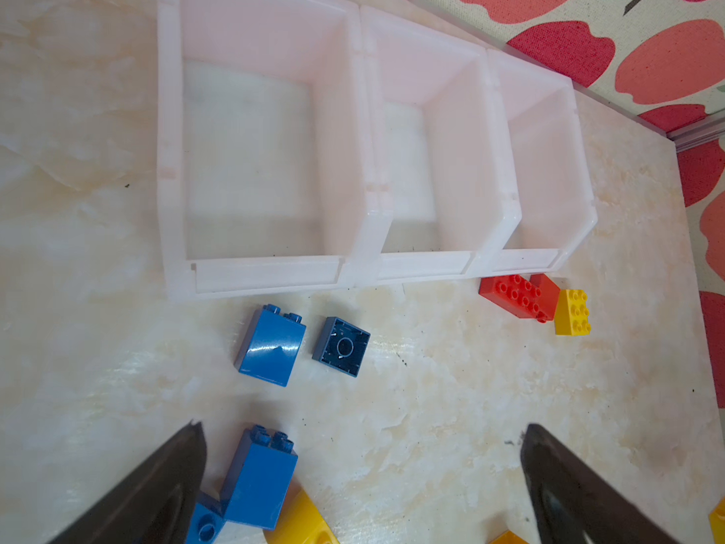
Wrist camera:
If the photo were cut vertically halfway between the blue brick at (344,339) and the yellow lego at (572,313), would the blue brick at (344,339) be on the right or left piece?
left
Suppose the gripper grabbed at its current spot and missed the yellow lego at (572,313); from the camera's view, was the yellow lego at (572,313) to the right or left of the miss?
right
